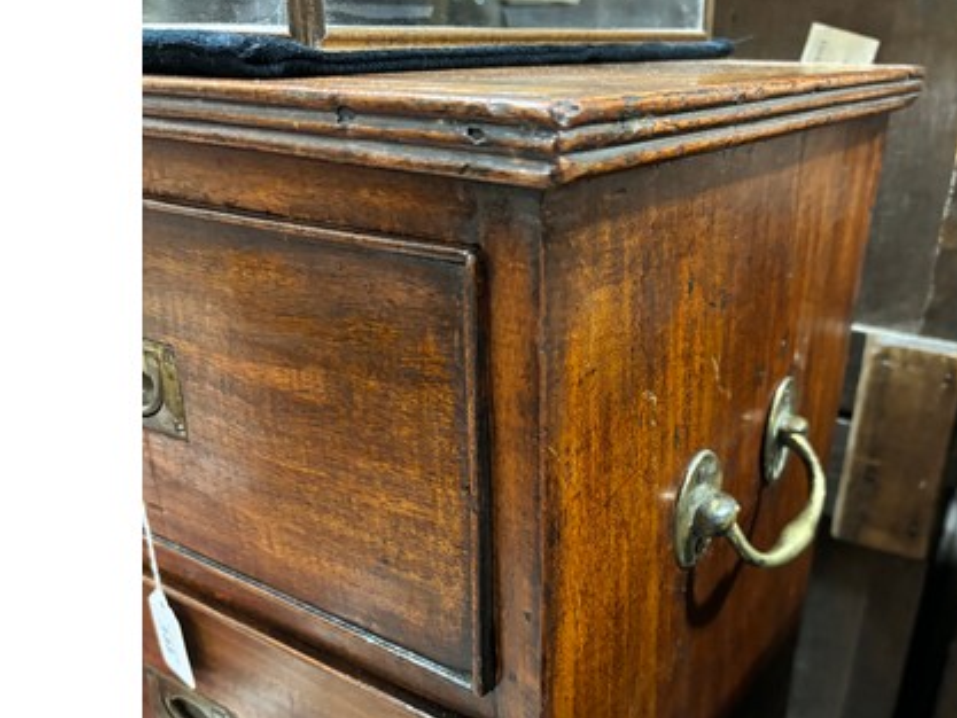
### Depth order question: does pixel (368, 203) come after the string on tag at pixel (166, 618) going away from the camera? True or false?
False.

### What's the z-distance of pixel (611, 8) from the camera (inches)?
32.6 inches.

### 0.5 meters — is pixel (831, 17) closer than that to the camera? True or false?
False.

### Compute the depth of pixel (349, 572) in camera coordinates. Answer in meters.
0.684 meters.

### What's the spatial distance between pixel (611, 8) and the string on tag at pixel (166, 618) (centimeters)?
40.5 centimeters.

